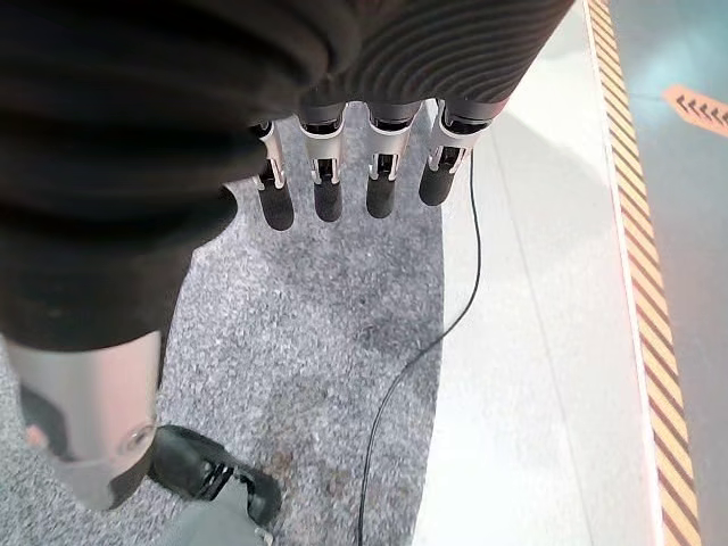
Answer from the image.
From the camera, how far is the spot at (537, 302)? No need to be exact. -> 0.71 m
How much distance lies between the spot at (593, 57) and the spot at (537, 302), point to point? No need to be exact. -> 0.92 m
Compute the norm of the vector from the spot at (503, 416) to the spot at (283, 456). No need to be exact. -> 0.36 m
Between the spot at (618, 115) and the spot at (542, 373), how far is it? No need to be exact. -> 0.84 m
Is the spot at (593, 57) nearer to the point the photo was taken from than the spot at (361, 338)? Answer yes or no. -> no
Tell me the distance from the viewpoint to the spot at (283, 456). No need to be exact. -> 0.51 m
